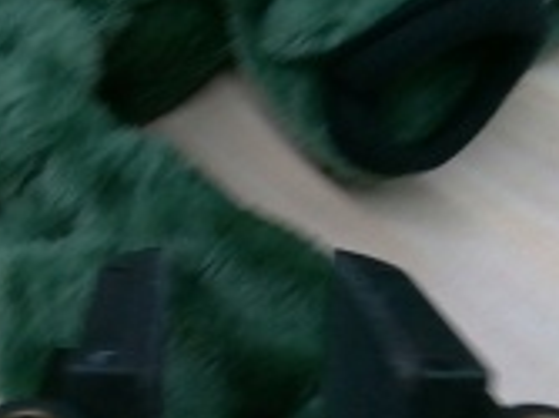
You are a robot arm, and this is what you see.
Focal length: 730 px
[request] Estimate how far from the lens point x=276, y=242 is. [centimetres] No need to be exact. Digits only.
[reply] 13
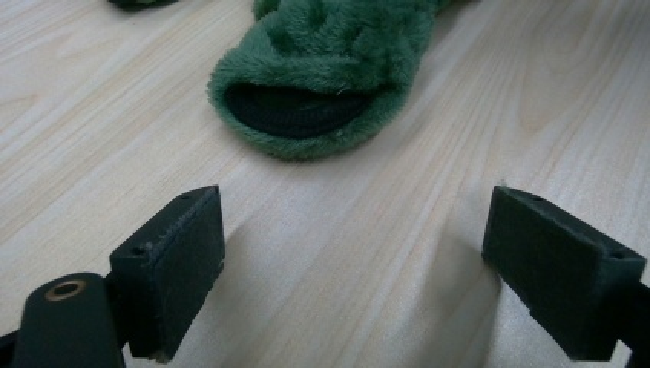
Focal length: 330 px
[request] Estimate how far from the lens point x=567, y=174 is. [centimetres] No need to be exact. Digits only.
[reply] 12
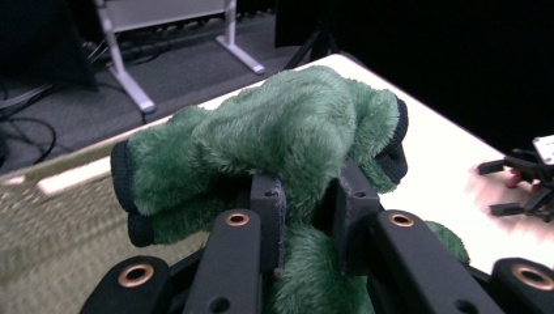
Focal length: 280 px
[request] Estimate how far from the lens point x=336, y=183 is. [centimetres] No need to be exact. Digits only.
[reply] 9
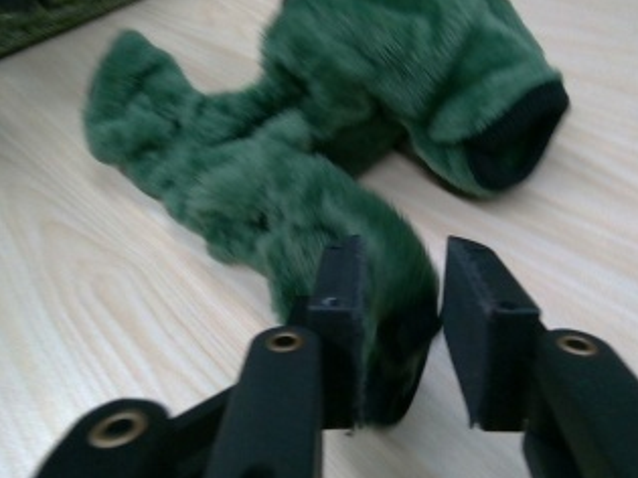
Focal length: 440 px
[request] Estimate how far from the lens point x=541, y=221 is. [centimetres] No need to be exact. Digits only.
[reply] 18
